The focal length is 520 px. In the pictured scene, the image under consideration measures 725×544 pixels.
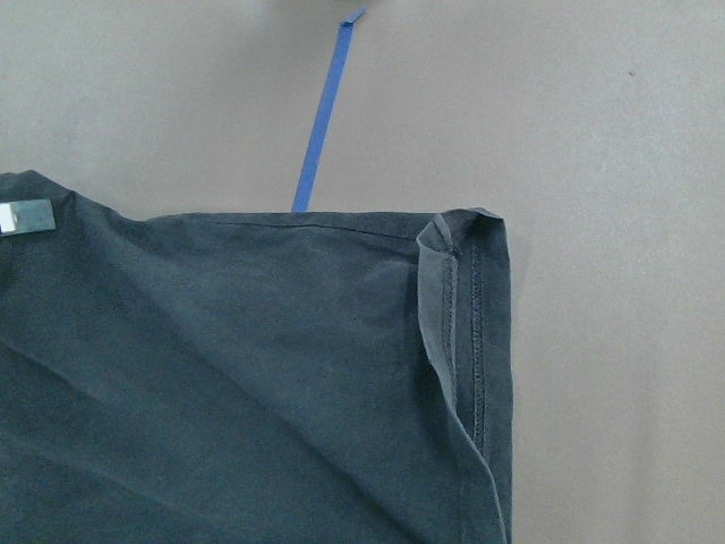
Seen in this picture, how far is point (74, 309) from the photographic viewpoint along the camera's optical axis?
0.324m

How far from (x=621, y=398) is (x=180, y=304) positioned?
25.0 centimetres

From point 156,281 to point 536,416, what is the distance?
233 mm

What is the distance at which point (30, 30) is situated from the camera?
1.319ft

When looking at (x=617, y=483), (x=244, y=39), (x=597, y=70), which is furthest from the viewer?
(x=244, y=39)

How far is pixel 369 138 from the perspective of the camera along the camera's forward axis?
1.088 feet

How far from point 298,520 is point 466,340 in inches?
5.07

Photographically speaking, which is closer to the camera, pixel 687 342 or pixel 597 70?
pixel 687 342

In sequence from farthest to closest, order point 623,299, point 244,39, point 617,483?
point 244,39
point 623,299
point 617,483

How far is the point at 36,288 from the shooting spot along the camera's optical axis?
13.11 inches

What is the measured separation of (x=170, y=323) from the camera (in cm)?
31.4

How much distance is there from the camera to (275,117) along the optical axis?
0.346 metres

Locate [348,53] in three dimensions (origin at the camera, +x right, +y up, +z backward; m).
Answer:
(-0.010, 0.145, -0.351)

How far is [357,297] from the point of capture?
30.3 centimetres

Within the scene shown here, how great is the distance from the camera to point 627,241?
11.38 inches

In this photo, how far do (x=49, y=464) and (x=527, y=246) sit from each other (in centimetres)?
30.2

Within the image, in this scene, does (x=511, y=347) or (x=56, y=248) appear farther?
(x=56, y=248)

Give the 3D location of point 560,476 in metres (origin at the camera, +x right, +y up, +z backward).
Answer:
(0.097, -0.102, -0.258)

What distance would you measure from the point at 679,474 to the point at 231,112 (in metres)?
0.331

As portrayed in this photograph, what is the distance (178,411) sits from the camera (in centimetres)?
29.7

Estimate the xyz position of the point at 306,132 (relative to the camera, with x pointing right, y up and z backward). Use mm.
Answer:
(-37, 90, -340)

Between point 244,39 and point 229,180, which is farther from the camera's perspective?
point 244,39

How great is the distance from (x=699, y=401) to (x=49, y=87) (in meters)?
0.462
